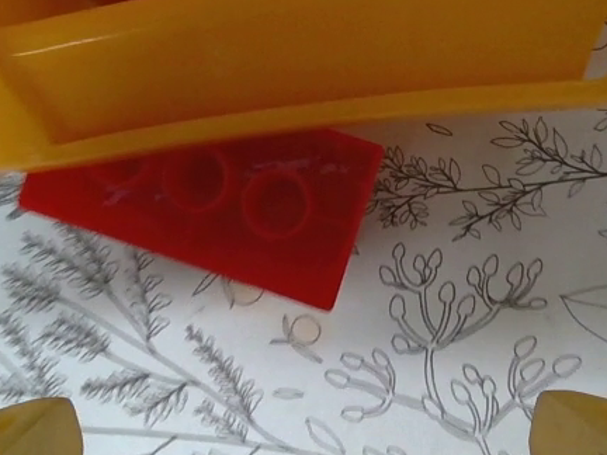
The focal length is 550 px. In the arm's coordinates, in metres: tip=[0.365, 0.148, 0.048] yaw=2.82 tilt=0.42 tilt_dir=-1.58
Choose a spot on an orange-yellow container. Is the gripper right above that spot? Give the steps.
Orange-yellow container: at (47, 79)
Spot straight below the gripper: (323, 361)
Offset right in the image ≈ -0.036 m
Offset up in the image ≈ 0.057 m
Image right, in the arm's axes = (cos(yaw), sin(yaw)) = (cos(2.82), sin(2.82)) = (-0.949, 0.316)
Image up, in the arm's axes = (-sin(yaw), cos(yaw)) = (-0.316, -0.949)
Move = offset right × image right + offset up × image up = -0.036 × (-0.949, 0.316) + 0.057 × (-0.316, -0.949) = (0.016, -0.065) m
New position = tip + move = (0.365, 0.148) + (0.016, -0.065) = (0.381, 0.083) m
Distance to move = √(0.016² + (-0.065)²) = 0.067 m
Lined up (within 0.02 m)? 0.067 ≥ 0.02, so no
